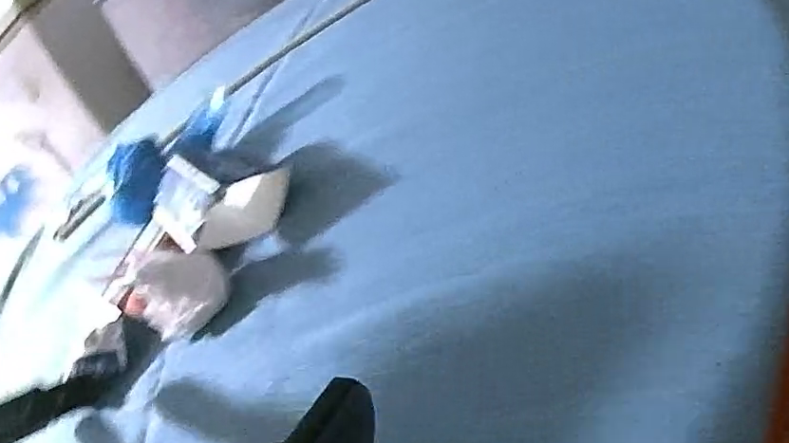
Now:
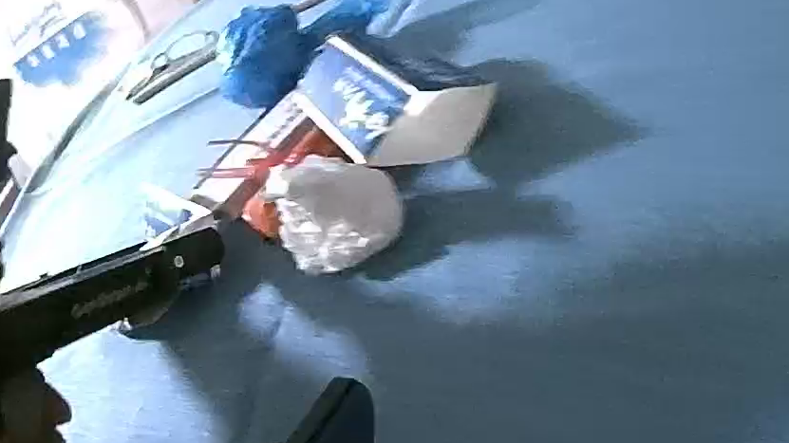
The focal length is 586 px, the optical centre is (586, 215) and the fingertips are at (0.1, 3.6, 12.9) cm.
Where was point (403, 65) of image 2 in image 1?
[215, 167]
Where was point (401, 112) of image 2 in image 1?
[212, 204]
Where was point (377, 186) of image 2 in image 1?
[202, 264]
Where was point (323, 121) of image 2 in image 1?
[167, 225]
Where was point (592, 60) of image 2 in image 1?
[373, 128]
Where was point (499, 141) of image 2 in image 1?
[297, 212]
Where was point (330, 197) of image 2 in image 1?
[172, 279]
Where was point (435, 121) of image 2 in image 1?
[243, 207]
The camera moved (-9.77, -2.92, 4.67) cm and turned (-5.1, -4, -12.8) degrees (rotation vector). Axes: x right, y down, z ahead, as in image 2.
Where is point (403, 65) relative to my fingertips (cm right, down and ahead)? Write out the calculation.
In image 1: (215, 167)
Lens distortion: too large to triangulate
Estimated depth: about 26.0 cm
Right of the camera: about -8.7 cm
Down from the camera: about -7.0 cm
From the fingertips = (right, down, depth) - fingertips = (-8.7, -7.0, 26.0) - (0.1, 3.6, 12.9) = (-8.8, -10.6, 13.1) cm
Would the fingertips close on that exact spot? no
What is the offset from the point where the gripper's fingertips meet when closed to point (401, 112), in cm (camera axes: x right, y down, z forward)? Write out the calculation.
In image 1: (212, 204)
Lens distortion: too large to triangulate
Estimated depth: about 23.3 cm
Right of the camera: about -7.7 cm
Down from the camera: about -4.3 cm
From the fingertips = (right, down, depth) - fingertips = (-7.7, -4.3, 23.3) - (0.1, 3.6, 12.9) = (-7.8, -7.9, 10.4) cm
Would the fingertips close on that exact spot? no
